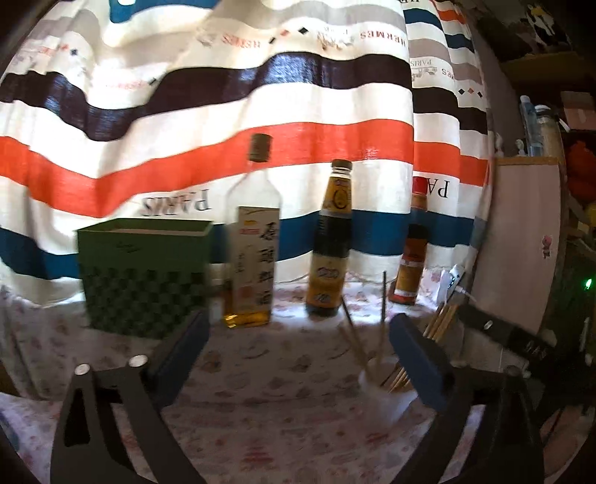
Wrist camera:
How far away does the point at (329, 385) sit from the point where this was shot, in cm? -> The point at (329, 385) appears at a camera distance of 34.5 cm.
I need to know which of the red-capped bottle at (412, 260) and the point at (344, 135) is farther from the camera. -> Between the red-capped bottle at (412, 260) and the point at (344, 135), the object deeper in the scene is the red-capped bottle at (412, 260).
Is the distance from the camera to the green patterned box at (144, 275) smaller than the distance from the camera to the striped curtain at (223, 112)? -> yep
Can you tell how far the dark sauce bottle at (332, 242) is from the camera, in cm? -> Along the camera's viewing axis, the dark sauce bottle at (332, 242) is 34.0 cm out.
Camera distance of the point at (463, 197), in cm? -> The point at (463, 197) lies at roughly 39.5 cm from the camera.
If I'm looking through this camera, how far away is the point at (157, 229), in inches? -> The point at (157, 229) has a depth from the camera of 12.1 in.
